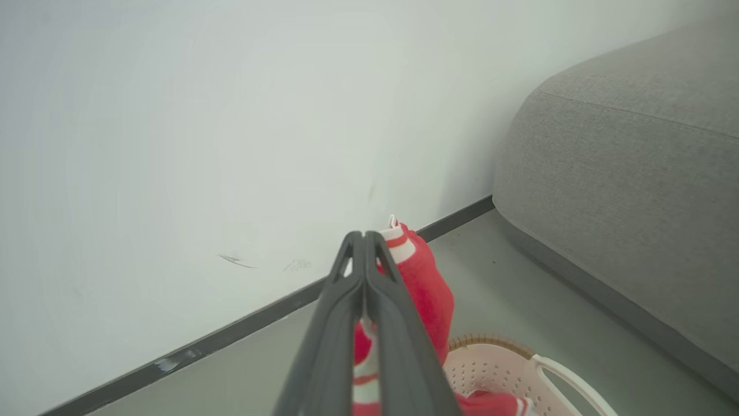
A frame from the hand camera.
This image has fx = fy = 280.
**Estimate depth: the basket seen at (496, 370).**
0.321 meters

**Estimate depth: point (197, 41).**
0.301 meters

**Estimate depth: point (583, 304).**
0.467 meters

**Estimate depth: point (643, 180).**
0.297 meters

